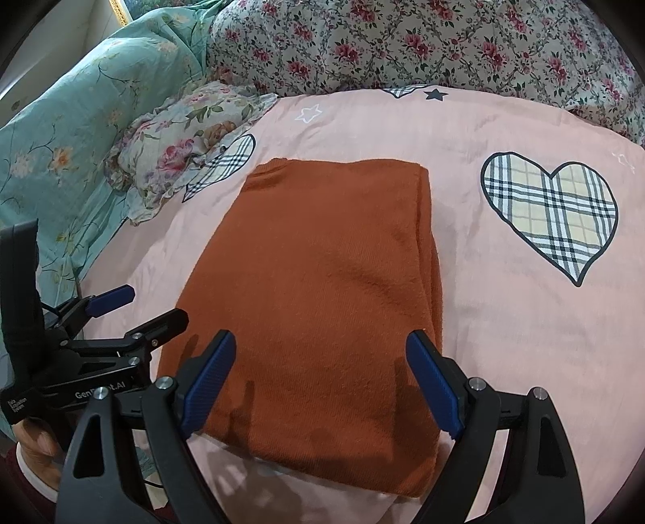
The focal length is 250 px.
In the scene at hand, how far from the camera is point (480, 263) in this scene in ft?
0.593

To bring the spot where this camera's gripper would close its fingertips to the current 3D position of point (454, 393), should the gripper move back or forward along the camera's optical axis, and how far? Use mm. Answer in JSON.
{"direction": "back", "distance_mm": 63}

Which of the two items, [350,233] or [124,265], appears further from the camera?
[124,265]

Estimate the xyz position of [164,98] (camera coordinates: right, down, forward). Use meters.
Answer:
(-0.409, -0.435, 0.443)

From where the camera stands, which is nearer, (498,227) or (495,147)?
(498,227)

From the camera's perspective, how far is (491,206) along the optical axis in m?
0.210

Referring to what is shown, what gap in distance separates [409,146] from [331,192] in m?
0.152

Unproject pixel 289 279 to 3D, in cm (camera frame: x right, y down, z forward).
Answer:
(-2.2, 1.1, 17.8)

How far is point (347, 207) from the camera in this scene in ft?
0.662

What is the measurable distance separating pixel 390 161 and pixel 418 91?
25.5 cm

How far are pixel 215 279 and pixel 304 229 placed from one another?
0.086m

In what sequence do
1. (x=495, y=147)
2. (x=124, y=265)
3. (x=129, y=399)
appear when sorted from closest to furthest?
(x=129, y=399), (x=495, y=147), (x=124, y=265)

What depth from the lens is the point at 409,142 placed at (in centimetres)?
28.9

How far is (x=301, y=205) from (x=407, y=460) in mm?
214

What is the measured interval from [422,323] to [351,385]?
0.056m

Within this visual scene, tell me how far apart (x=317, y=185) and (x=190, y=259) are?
0.636 ft

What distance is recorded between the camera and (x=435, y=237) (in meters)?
0.206

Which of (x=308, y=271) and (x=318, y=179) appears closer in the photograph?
(x=308, y=271)

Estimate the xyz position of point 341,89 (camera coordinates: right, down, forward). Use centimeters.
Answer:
(4.5, -37.2, 43.2)

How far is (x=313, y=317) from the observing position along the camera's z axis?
0.158 m

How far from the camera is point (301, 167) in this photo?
0.264m

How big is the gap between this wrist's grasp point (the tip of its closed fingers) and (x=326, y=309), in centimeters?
3.1

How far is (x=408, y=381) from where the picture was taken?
0.398 ft

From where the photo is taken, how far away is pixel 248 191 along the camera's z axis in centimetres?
27.6

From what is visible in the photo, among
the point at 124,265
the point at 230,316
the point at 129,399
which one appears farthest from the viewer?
the point at 124,265

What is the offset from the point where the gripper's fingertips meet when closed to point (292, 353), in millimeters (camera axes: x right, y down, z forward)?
(-19, 20, 20)

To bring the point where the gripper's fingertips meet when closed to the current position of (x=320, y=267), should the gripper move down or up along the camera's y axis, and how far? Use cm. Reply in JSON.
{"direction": "up", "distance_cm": 3.4}
